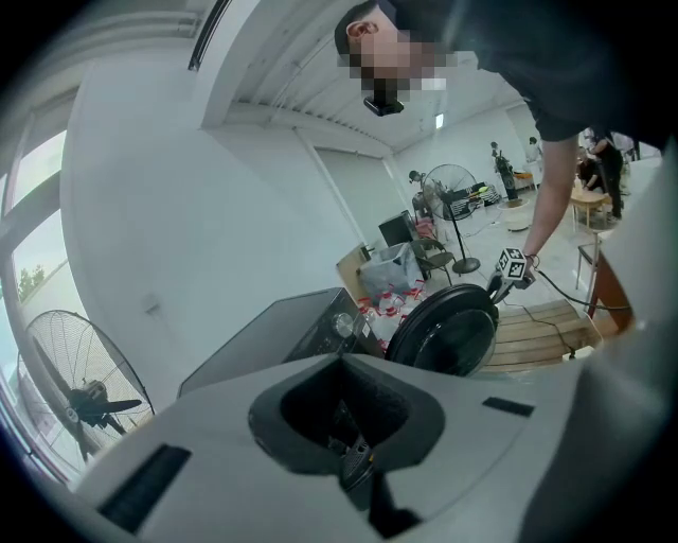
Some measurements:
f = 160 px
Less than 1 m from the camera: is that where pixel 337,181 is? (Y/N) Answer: N
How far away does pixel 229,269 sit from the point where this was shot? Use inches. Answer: 37 in from the camera.
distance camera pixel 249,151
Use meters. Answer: Somewhere near 1.14 m.
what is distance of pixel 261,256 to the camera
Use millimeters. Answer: Looks like 1118 mm.
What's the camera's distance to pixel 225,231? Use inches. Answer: About 38 in from the camera.
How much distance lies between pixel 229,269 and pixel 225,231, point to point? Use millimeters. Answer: My estimate is 274 mm.
